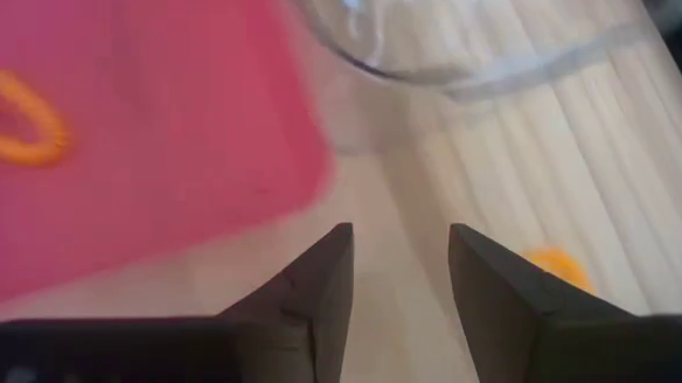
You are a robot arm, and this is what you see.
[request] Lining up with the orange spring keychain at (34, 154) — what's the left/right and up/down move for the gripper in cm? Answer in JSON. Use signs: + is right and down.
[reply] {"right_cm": -17.5, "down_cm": -0.1}
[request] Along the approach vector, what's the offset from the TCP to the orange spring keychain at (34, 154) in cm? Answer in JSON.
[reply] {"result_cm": 7.9}
